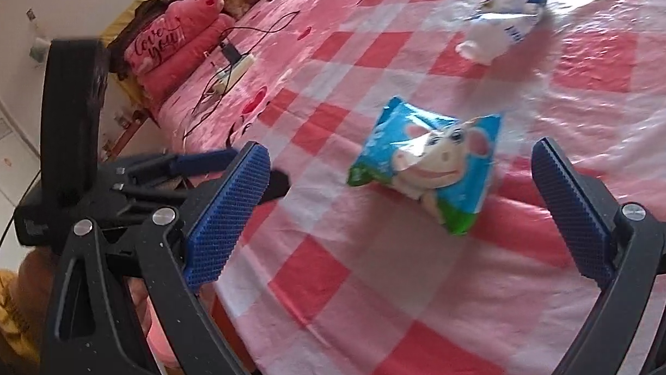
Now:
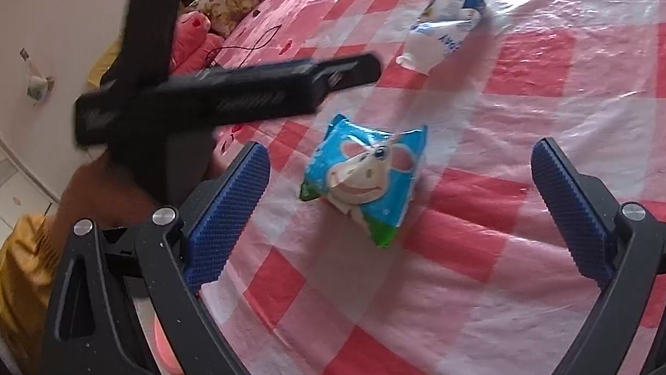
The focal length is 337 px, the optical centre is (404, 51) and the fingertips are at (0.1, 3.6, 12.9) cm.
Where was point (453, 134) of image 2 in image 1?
[521, 124]
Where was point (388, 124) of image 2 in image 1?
[447, 110]
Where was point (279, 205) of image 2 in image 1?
[314, 190]
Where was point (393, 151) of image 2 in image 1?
[470, 135]
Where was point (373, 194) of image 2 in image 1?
[449, 178]
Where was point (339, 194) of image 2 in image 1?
[409, 178]
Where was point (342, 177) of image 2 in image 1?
[412, 161]
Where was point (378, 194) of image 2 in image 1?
[454, 179]
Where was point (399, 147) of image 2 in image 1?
[477, 131]
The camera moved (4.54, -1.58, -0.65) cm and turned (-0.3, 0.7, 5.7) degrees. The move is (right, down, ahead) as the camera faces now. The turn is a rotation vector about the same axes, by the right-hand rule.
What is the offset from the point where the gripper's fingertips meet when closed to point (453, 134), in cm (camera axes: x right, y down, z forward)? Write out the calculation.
Match in image 1: (521, 124)
Lens distortion: too large to triangulate
Depth by eye ≈ 21.0 cm
Right of the camera ≈ 3.2 cm
Down from the camera ≈ 5.3 cm
Offset = (right, down, depth) − fingertips = (3.2, 5.3, 21.0) − (0.1, 3.6, 12.9) = (3.1, 1.7, 8.1) cm
Between the fingers? no
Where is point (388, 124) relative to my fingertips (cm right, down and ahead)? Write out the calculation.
Match in image 1: (447, 110)
Lens distortion: small
With the camera's turn undone = (447, 110) rotated by (0.3, -0.7, -5.7) degrees = (448, 104)
Disparity in x = 448 − 388 = 60 px
Pixels from centre = 448 − 404 = 44 px
Depth = (focal length × move right − pixels from centre × move ahead) / disparity = (337 × 4.54 − 44 × (-0.65)) / 60 = (1529.98 − (-28.6)) / 60 = 1558.58 / 60 = 26.0 cm
Right of the camera = (x − centre x) × depth / focal length = (388 − 404) × 26.0 / 337 = -1.2 cm
Down from the camera = (y − centre y) × depth / focal length = (124 − 51) × 26.0 / 337 = 5.6 cm
Offset = (right, down, depth) − fingertips = (-1.2, 5.6, 26.0) − (0.1, 3.6, 12.9) = (-1.3, 2.0, 13.1) cm
Between the fingers? no
